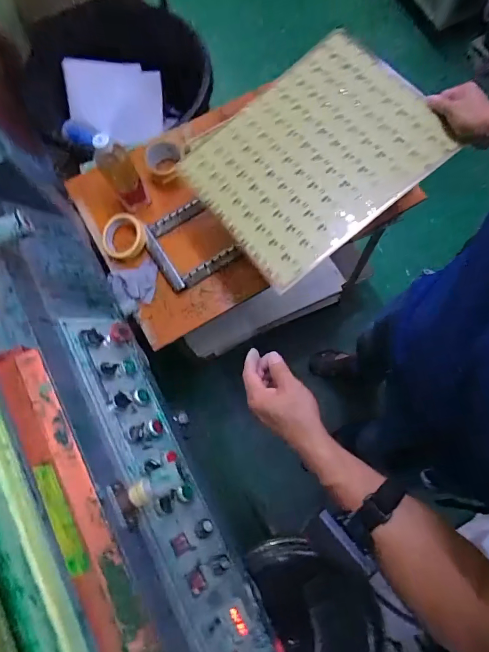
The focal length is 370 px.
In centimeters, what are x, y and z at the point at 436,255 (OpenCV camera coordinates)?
(77.3, -27.3, 142.2)

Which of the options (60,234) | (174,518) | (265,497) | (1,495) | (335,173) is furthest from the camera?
(265,497)

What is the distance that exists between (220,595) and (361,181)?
69.5 cm

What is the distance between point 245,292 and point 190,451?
0.781 metres

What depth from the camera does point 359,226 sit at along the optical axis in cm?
59.6

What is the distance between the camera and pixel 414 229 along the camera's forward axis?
134.1cm

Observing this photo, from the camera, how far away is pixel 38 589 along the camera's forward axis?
0.391 meters

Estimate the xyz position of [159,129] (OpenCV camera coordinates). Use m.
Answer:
(-0.300, -0.726, 1.461)

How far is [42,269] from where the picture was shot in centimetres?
66.6

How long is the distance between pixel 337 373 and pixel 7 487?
110.8 centimetres

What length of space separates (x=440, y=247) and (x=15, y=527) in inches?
59.77

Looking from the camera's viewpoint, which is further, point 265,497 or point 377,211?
point 265,497

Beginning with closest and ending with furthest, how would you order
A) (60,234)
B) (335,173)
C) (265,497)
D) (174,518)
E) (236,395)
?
(174,518)
(335,173)
(60,234)
(265,497)
(236,395)

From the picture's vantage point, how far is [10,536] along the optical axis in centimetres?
40.9

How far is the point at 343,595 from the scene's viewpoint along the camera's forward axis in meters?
0.630

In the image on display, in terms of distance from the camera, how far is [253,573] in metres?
0.664

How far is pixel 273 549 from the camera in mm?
691

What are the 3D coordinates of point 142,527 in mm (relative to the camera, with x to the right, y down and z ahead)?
(-136, 281, 514)

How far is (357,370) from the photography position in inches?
52.15

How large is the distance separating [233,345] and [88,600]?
0.979 meters

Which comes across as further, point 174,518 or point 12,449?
point 174,518

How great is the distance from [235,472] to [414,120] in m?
1.190

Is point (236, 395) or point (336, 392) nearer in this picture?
point (336, 392)
